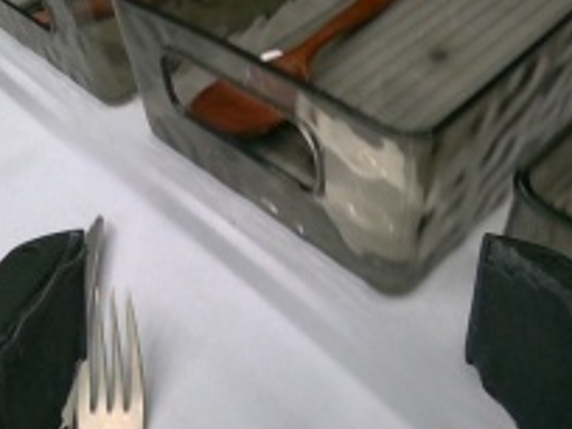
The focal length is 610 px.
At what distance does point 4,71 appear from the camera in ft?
1.117

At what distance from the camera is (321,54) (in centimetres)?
31.9

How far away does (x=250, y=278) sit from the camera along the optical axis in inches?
9.02

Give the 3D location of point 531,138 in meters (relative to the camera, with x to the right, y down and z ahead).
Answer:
(0.086, -0.027, 0.228)

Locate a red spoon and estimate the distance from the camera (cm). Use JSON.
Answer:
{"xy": [368, 4], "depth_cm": 33.6}

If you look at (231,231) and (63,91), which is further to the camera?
(63,91)

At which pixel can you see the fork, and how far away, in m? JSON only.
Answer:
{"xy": [107, 427], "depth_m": 0.191}

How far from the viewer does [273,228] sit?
245 mm

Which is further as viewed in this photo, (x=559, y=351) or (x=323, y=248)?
(x=323, y=248)

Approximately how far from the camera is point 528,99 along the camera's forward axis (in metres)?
0.204

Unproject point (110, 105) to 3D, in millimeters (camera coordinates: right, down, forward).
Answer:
(-91, -57, 309)

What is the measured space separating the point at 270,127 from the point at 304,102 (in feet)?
0.280

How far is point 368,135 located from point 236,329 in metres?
0.085

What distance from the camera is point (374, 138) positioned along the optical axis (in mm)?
172

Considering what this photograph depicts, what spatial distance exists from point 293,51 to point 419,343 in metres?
0.157

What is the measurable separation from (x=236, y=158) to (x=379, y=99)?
0.288ft

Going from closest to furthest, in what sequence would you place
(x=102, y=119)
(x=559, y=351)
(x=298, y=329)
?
(x=559, y=351)
(x=298, y=329)
(x=102, y=119)

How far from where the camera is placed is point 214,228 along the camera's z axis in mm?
248

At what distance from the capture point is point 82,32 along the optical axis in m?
0.279
